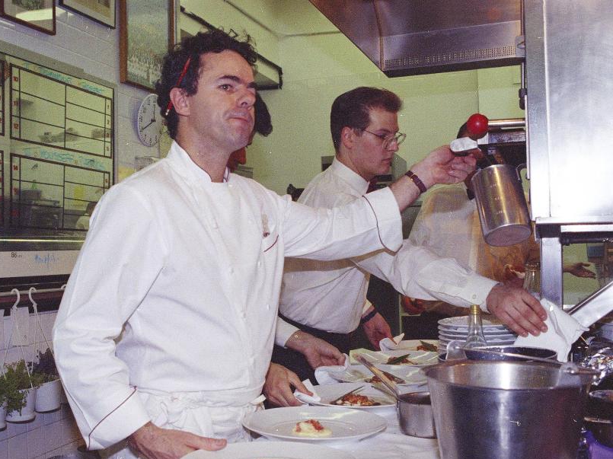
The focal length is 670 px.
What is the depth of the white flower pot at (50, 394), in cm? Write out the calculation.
Endpoints: (48, 381), (48, 412)
Actual size ~ 14.2 cm
Apparent size = 412 - 381 = 31 px
Depth = focal length * actual size / apparent size = 670 * 14.2 / 31 = 306.9 cm
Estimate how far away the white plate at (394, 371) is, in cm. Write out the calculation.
Endpoints: (328, 372), (425, 376)
Actual size ~ 30.3 cm
Apparent size = sqrt((425 - 328)**2 + (376 - 372)**2) = 97 px
Depth = focal length * actual size / apparent size = 670 * 30.3 / 97 = 209.3 cm
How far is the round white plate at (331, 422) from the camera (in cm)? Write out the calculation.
Endpoints: (245, 420), (387, 425)
Actual size ~ 32.3 cm
Apparent size = sqrt((387 - 245)**2 + (425 - 420)**2) = 142 px
Depth = focal length * actual size / apparent size = 670 * 32.3 / 142 = 152.4 cm
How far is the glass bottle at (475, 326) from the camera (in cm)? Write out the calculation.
Endpoints: (472, 305), (477, 347)
Actual size ~ 11.0 cm
Apparent size = sqrt((477 - 472)**2 + (347 - 305)**2) = 42 px
Depth = focal length * actual size / apparent size = 670 * 11.0 / 42 = 175.5 cm
